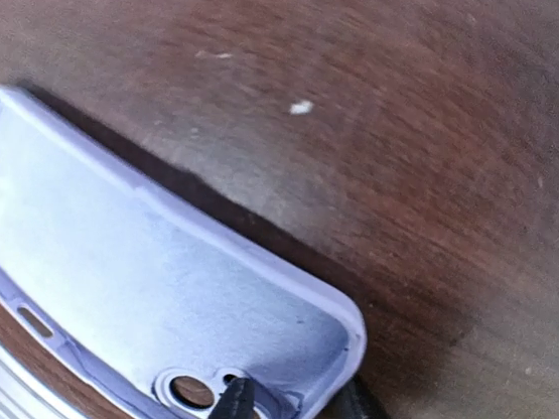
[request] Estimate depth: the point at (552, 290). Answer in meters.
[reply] 0.075 meters
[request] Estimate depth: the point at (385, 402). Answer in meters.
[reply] 0.091 meters
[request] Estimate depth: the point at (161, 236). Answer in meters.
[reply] 0.091 meters
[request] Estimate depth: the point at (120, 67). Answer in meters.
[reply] 0.085 meters
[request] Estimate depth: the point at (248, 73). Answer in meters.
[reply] 0.079 meters
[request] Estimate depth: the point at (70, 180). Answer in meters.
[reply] 0.094 meters
